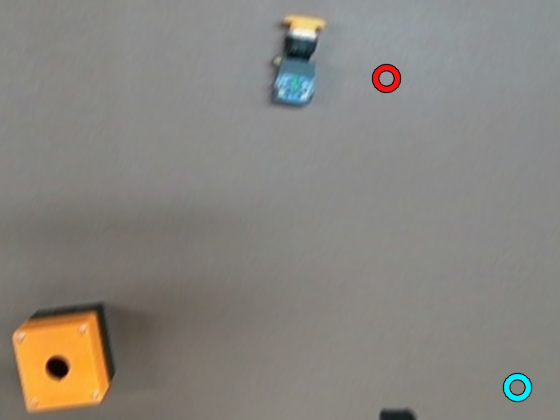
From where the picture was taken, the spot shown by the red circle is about 614 millimetres away.
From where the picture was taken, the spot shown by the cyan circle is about 670 millimetres away.
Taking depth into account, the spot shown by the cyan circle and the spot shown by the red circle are 338 millimetres apart.
